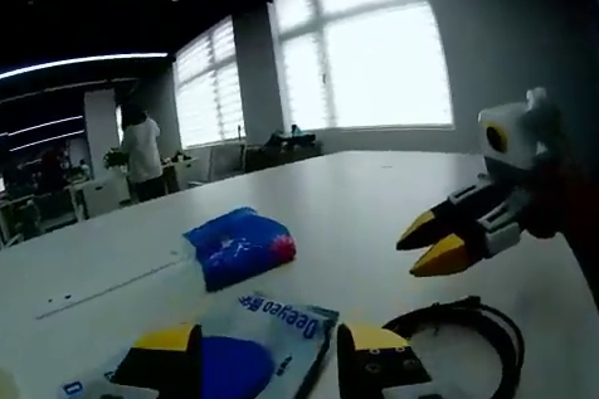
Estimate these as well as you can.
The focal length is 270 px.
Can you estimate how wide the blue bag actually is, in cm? 12.2
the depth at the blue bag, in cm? 33.8
